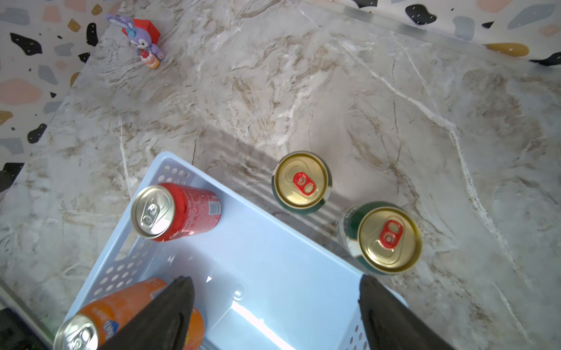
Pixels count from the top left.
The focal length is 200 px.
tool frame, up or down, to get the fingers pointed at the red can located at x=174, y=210 Down
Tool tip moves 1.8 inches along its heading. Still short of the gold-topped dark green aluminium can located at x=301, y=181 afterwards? Yes
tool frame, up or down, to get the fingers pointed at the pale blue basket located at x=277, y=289 Down
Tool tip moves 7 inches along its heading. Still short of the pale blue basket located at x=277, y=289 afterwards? No
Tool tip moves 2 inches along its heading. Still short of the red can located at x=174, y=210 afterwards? Yes
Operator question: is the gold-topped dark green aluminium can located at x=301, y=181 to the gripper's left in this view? No
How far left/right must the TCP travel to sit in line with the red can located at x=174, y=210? Left 11.4 centimeters
